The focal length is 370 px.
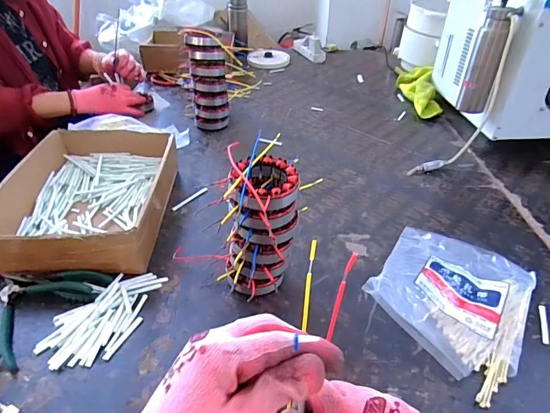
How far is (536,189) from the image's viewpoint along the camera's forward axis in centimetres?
78.1

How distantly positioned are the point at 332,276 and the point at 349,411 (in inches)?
13.82

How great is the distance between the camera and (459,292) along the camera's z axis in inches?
21.34

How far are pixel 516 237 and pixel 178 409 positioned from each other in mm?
670

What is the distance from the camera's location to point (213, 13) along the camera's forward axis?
5.131 ft

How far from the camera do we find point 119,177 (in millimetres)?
752

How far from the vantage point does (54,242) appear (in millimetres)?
514

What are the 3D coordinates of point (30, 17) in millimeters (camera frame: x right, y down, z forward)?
(-616, -476, 944)

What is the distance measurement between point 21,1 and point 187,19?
649mm

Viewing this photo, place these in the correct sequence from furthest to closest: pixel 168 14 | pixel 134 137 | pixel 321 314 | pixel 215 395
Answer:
pixel 168 14, pixel 134 137, pixel 321 314, pixel 215 395

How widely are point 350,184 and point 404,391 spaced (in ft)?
1.436

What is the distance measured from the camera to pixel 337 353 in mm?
236

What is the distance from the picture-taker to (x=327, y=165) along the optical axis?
33.50 inches

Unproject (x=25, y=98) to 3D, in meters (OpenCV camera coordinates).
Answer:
(-0.563, -0.243, 0.845)

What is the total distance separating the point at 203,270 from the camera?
0.585m

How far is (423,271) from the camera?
0.539m

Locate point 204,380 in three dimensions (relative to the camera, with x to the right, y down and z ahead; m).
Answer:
(-0.039, 0.095, 0.205)

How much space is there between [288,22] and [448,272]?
1805 millimetres

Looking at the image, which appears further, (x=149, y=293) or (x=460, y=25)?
(x=460, y=25)

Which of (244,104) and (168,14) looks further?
(168,14)

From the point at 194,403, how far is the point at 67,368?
1.118 feet

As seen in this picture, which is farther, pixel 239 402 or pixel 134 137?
pixel 134 137

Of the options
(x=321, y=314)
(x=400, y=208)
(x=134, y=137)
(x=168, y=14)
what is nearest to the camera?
(x=321, y=314)
